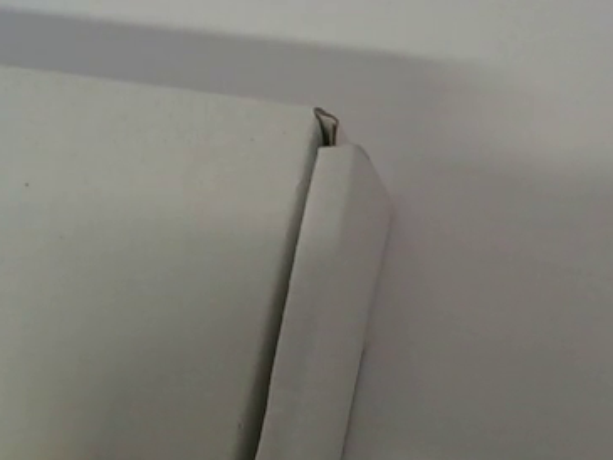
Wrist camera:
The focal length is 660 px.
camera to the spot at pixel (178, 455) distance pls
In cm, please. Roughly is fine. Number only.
10

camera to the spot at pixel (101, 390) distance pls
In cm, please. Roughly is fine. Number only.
10

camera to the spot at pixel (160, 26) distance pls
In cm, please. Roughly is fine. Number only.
16

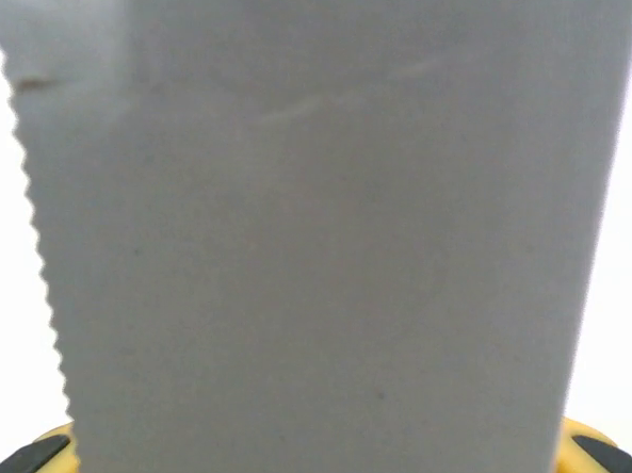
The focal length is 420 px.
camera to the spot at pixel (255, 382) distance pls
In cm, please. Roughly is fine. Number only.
5

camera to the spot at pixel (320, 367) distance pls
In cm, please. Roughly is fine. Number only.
5

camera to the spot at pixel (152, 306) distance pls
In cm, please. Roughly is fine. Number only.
5

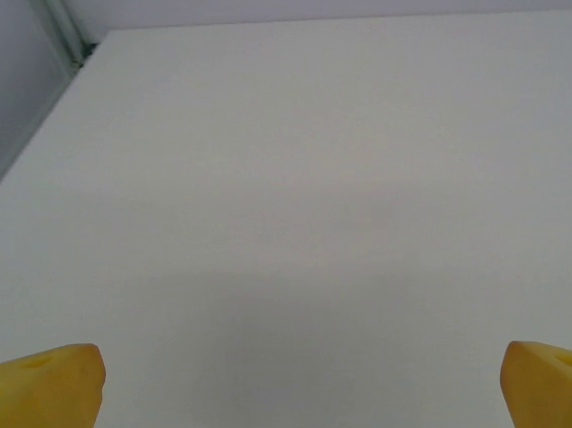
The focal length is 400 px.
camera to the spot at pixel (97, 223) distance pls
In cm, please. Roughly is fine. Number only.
31

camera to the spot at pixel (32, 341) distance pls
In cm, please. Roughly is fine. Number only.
24

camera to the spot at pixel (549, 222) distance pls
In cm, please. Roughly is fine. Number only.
27

